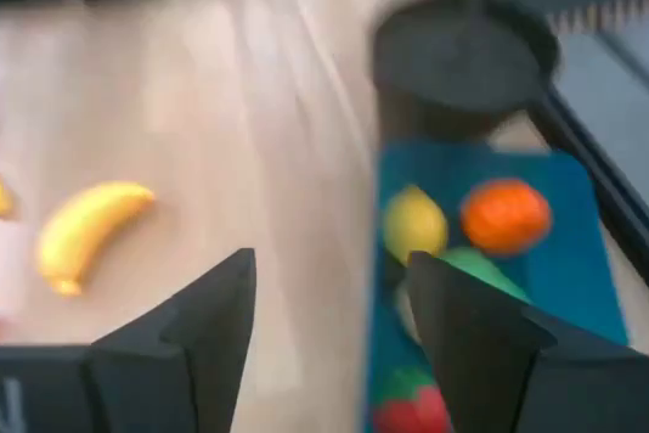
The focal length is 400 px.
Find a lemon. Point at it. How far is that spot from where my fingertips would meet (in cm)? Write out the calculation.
Where the fingertips would meet: at (331, 278), depth ≈ 10.9 cm
Lemon: at (415, 220), depth ≈ 25.6 cm
Forward = object depth − fingertip depth = 25.6 − 10.9 = 14.7 cm
Right of the fingertips ≈ 6.8 cm
Down from the fingertips ≈ -1.2 cm
Distance = √(forward² + right² + down²) = √(14.7² + 6.8² + (-1.2)²) = 16.2 cm
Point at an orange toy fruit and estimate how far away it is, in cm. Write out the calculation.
Pixel: (507, 213)
Opposite edges: (506, 179), (506, 254)
Size in the image = 254 − 179 = 75 px
True size ≈ 5.0 cm
Distance from the camera = focal length × true size ÷ size in the image = 400 × 5.0 ÷ 75 = 26.7 cm
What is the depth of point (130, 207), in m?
0.298
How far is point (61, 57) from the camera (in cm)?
42.7
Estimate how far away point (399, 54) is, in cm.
26.7
